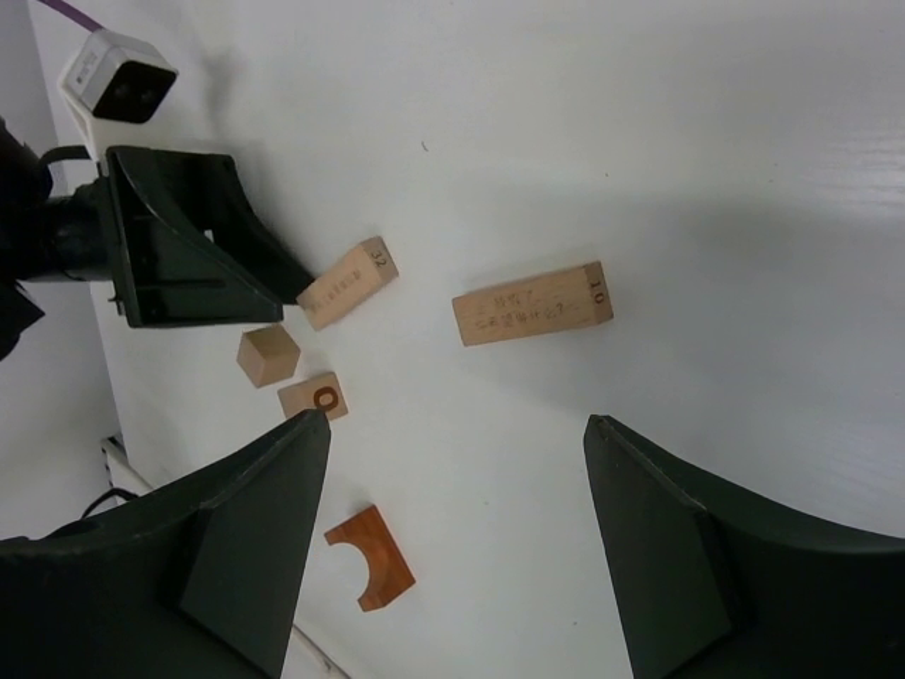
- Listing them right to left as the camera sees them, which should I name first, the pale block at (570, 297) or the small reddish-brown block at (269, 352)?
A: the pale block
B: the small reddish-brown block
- A: the pale block
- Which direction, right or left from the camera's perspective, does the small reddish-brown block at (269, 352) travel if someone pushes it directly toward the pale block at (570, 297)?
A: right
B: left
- A: right
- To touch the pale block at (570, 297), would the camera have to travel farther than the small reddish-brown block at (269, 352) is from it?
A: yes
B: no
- B: no
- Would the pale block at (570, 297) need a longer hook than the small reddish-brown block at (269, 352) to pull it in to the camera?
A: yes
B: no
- B: no
